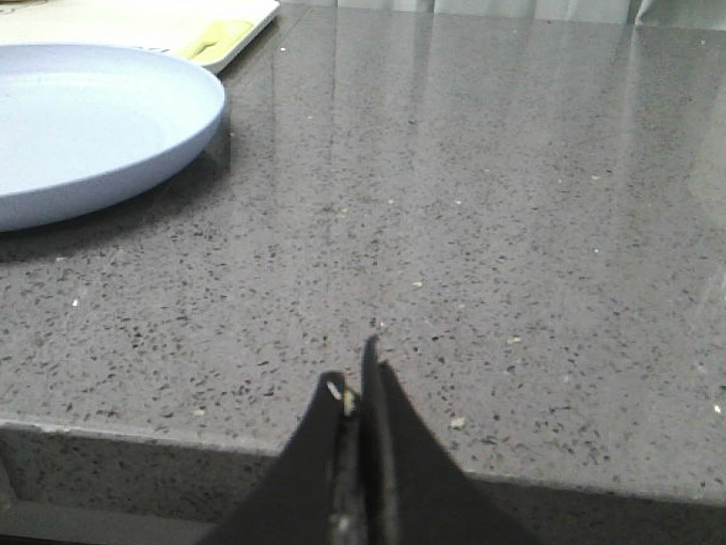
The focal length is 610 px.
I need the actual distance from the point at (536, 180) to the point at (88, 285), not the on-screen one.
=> 9.1 inches
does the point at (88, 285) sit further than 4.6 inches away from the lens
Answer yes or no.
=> yes
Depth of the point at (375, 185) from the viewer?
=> 12.6 inches
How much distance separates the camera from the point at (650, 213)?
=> 12.2 inches
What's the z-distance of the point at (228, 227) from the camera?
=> 10.9 inches
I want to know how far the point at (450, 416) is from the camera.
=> 7.5 inches
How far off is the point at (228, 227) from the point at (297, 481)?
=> 8.3 inches
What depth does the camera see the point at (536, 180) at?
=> 13.2 inches
